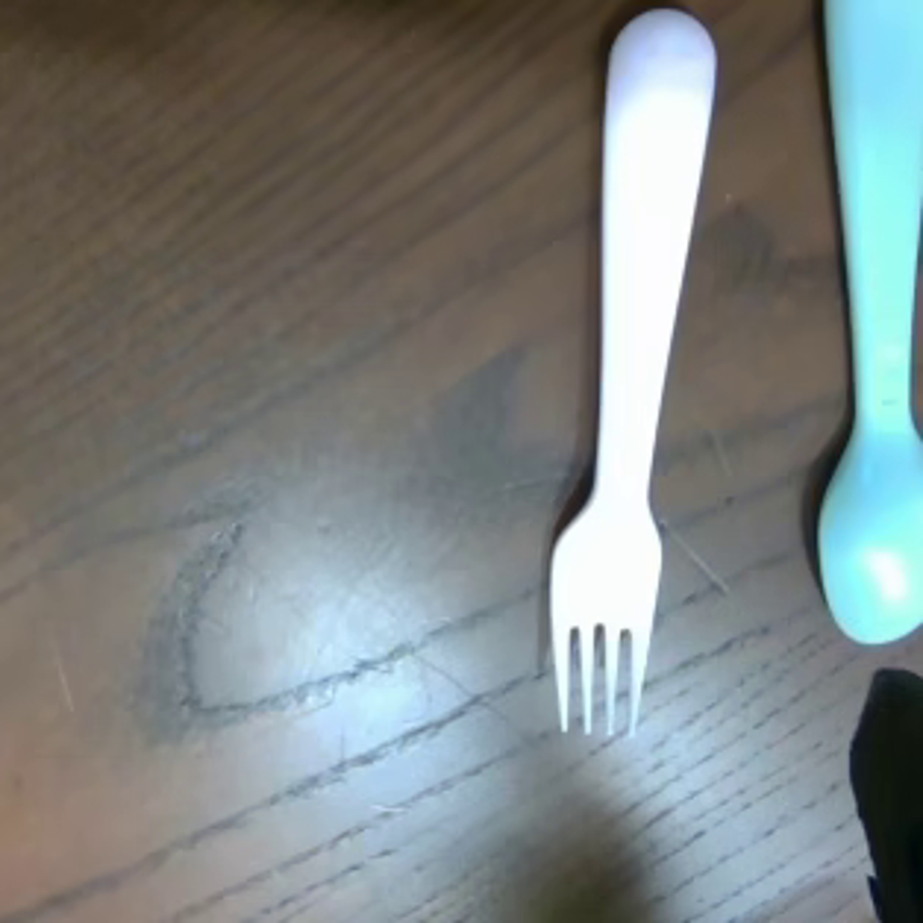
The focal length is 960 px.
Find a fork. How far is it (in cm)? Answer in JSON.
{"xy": [662, 66], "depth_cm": 19.1}
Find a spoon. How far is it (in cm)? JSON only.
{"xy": [892, 527], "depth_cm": 21.2}
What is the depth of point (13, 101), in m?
0.199
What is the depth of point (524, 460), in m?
0.219
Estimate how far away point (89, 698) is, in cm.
23.2
